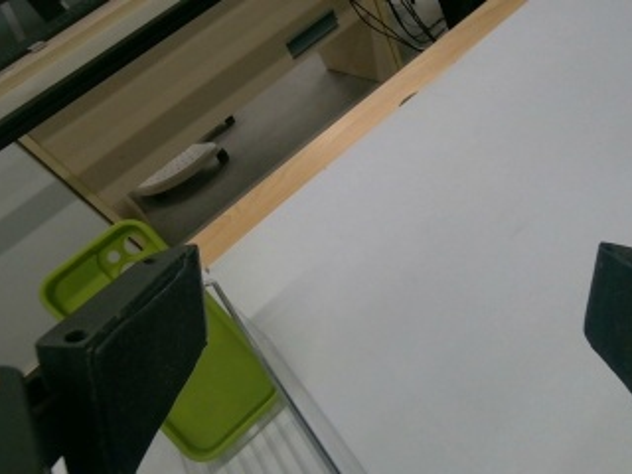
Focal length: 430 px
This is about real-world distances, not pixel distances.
<question>What's the straight distance from the spot at pixel (76, 348) over to the spot at pixel (81, 52)? No need to be exact. Don't use digits.</question>
<answer>One hundred twenty-nine centimetres</answer>
<question>How distant is the spot at pixel (99, 445) from the spot at pixel (421, 99)? No need to be exact. Don't use digits.</question>
<answer>Forty-six centimetres</answer>
<question>The spot at pixel (251, 160) and the spot at pixel (530, 70): which of them is farther from the lens?</question>
<answer>The spot at pixel (251, 160)</answer>
<question>What's nearer the camera in this picture, the spot at pixel (76, 348) or the spot at pixel (421, 99)?</question>
<answer>The spot at pixel (76, 348)</answer>
